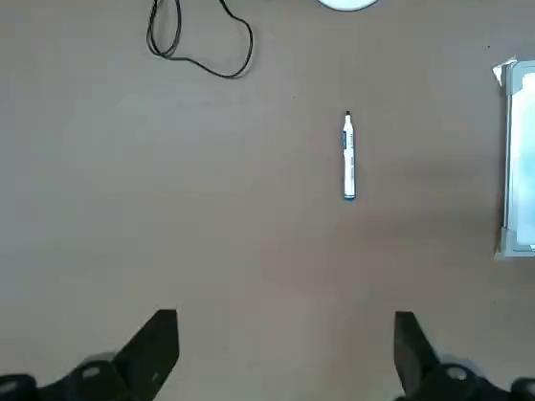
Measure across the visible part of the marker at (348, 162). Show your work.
Real size ≈ 13.5 cm
Opposite edges: (348, 111), (349, 199)
Size in the image = √((349 - 348)² + (199 - 111)²) = 88 px
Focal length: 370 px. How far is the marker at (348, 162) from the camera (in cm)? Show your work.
Depth = focal length · real size / size in the image = 370 · 13.5 / 88 = 56.8 cm
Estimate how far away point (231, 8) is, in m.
0.55
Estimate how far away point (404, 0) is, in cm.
53.9
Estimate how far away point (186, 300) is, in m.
0.63
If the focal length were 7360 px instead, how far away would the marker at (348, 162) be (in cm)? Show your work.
Depth = focal length · real size / size in the image = 7360 · 13.5 / 88 = 1129.1 cm
